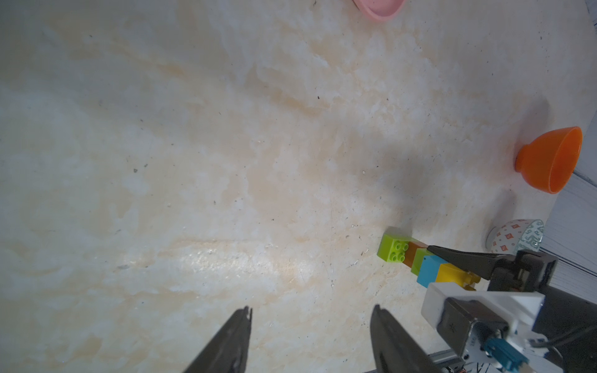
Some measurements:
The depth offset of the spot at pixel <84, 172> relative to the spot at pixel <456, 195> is -20.1 centimeters.
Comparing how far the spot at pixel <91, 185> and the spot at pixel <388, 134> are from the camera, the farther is the spot at pixel <388, 134>.
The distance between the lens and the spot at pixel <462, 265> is 22.2 centimeters.
